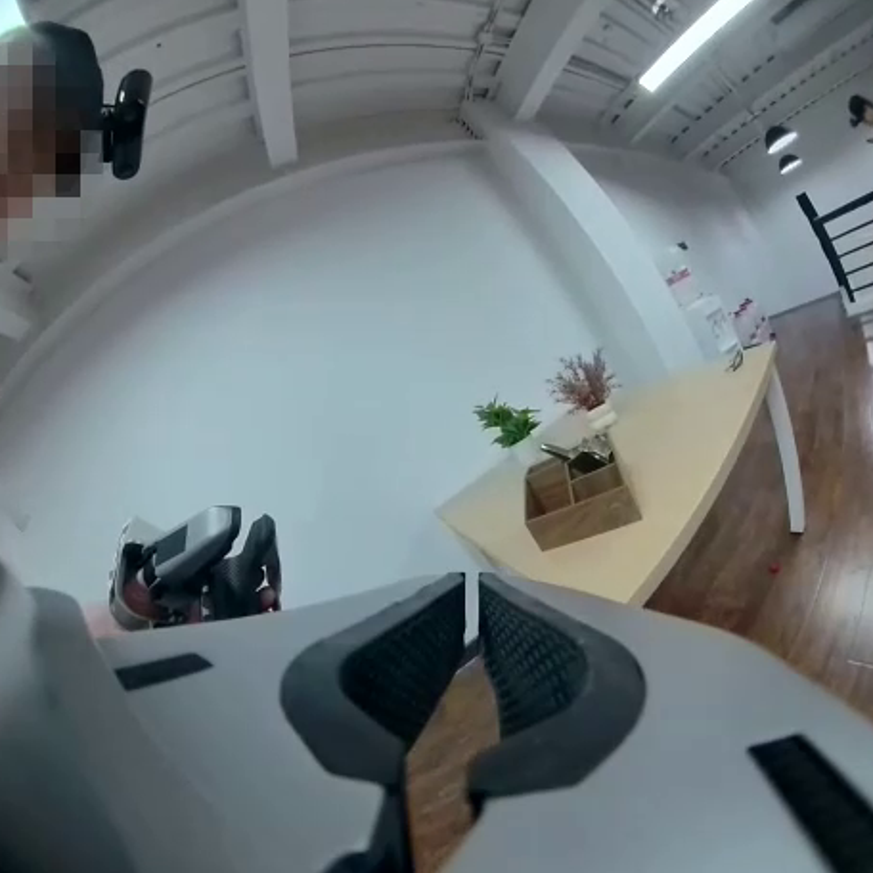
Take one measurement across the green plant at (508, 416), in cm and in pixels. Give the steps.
True span ≈ 17.5 cm
Opposite edges: (496, 399), (523, 439)
Span in pixels = sqrt((523 - 496)^2 + (439 - 399)^2) = 48 px
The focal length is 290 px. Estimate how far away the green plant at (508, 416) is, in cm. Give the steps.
Distance = focal length * true span / span in pixels = 290 * 17.5 / 48 = 105.7 cm
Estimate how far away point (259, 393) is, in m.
1.035
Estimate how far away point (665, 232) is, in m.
2.181
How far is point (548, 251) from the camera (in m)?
1.638
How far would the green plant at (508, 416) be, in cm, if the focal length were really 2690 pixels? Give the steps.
Distance = focal length * true span / span in pixels = 2690 * 17.5 / 48 = 980.7 cm
